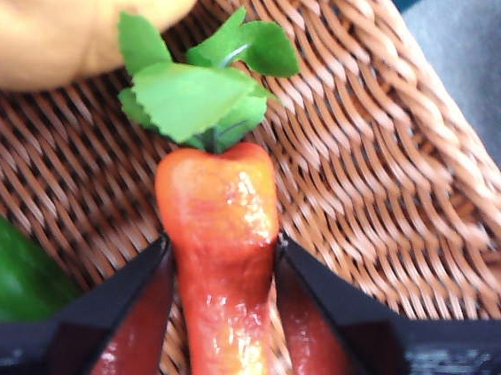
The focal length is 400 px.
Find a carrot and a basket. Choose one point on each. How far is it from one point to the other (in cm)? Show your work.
Carrot: pixel (218, 241), depth ≈ 11.0 cm
Basket: pixel (394, 171), depth ≈ 13.3 cm
Gap in the image plane ≈ 6.1 cm
Depth gap = 13.3 - 11.0 = 2.3 cm
Straight-line distance = sqrt(gap in the image plane^2 + depth gap^2) = sqrt(6.1^2 + 2.3^2) = 6.5 cm
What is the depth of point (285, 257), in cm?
11.4
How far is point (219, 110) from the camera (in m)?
0.101
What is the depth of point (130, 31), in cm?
11.2
